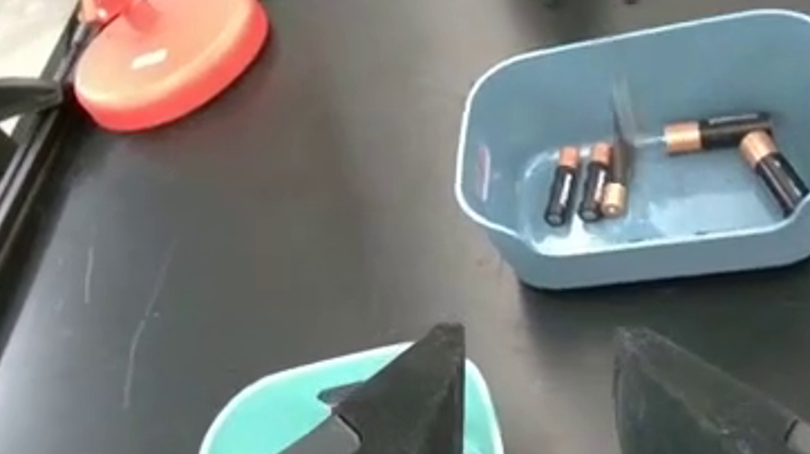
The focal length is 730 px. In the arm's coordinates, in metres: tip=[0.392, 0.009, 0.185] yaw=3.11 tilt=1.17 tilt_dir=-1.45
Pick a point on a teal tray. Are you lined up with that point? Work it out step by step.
Teal tray: pixel (274, 410)
Spot straight below the gripper: below the picture
Gap right in the picture ≈ -0.128 m
Gap up in the picture ≈ 0.080 m
Picture right, in the arm's axes = (cos(yaw), sin(yaw)) = (cos(3.11), sin(3.11)) = (-1.000, 0.032)
Picture up, in the arm's axes = (-sin(yaw), cos(yaw)) = (-0.032, -1.000)
Move = gap right * picture right + gap up * picture up = -0.128 * (-1.000, 0.032) + 0.080 * (-0.032, -1.000) = (0.125, -0.084) m
Target = tip + move = (0.392, 0.009) + (0.125, -0.084) = (0.517, -0.075) m
Length of the move = sqrt(0.125^2 + (-0.084)^2) = 0.151 m
Lined up (within 0.02 m)? 0.151 >= 0.02, so no
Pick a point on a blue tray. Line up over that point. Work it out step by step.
Blue tray: pixel (750, 61)
Spot straight below the gripper: below the picture
Gap right in the picture ≈ 0.076 m
Gap up in the picture ≈ 0.206 m
Picture right, in the arm's axes = (cos(yaw), sin(yaw)) = (cos(3.11), sin(3.11)) = (-1.000, 0.032)
Picture up, in the arm's axes = (-sin(yaw), cos(yaw)) = (-0.032, -1.000)
Move = gap right * picture right + gap up * picture up = 0.076 * (-1.000, 0.032) + 0.206 * (-0.032, -1.000) = (-0.083, -0.204) m
Target = tip + move = (0.392, 0.009) + (-0.083, -0.204) = (0.309, -0.195) m
Length of the move = sqrt((-0.083)^2 + (-0.204)^2) = 0.220 m
Already lined up (within 0.02 m)? 0.220 >= 0.02, so no
